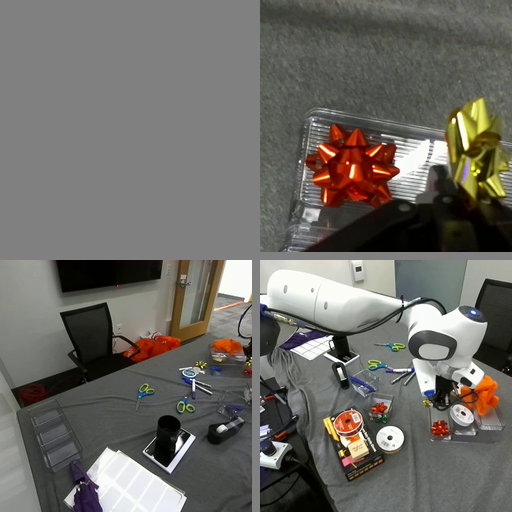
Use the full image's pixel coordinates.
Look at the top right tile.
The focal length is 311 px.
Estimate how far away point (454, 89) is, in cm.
25.1
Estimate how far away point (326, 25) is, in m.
0.228
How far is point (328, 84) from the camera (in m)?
0.238
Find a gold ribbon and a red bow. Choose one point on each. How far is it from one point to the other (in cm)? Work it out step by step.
Gold ribbon: at (477, 143), depth ≈ 13.4 cm
Red bow: at (352, 170), depth ≈ 22.2 cm
Offset in the image plane ≈ 6.8 cm
Depth offset = 22.2 - 13.4 = 8.8 cm
Total distance = sqrt(offset in the image plane^2 + depth offset^2) = sqrt(6.8^2 + 8.8^2) = 11.1 cm
